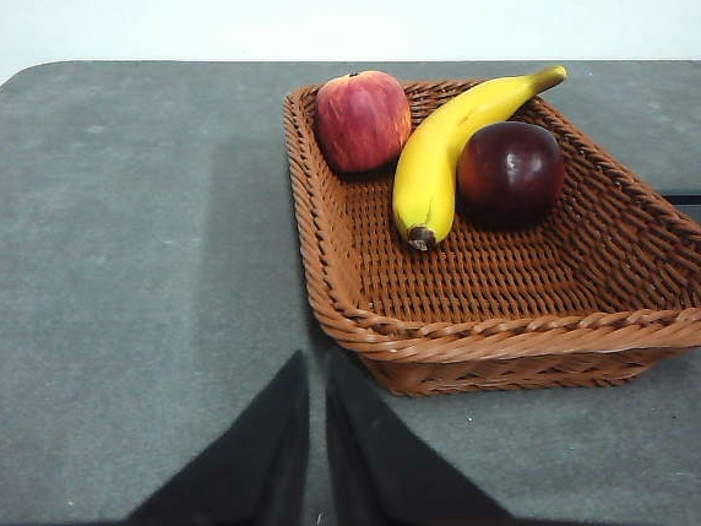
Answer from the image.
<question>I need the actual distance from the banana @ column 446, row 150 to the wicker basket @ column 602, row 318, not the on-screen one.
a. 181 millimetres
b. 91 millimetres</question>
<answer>a. 181 millimetres</answer>
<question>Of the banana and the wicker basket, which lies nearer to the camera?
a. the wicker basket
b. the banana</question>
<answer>a. the wicker basket</answer>
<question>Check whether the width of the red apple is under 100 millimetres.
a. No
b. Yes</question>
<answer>b. Yes</answer>
